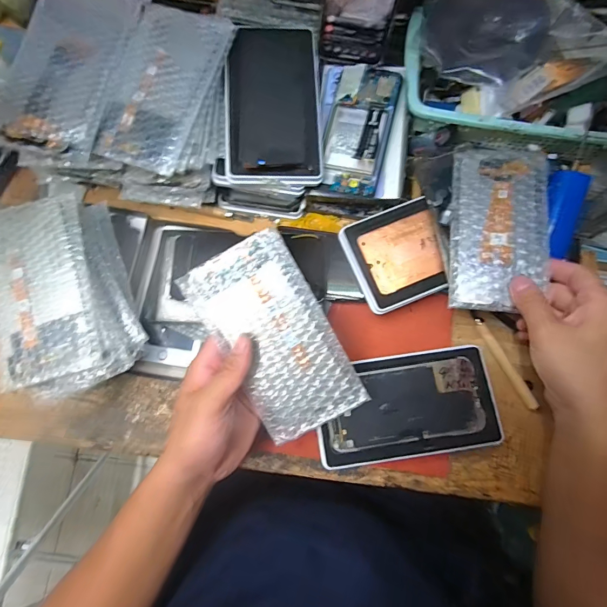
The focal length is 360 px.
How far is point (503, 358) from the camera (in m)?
0.395
